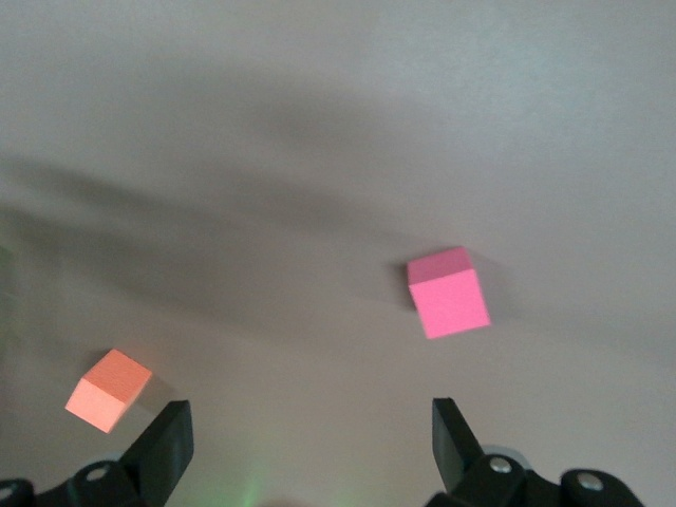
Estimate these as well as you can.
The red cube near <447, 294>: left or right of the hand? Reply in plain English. Right, no doubt.
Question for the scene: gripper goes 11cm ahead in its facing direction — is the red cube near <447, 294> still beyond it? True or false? True
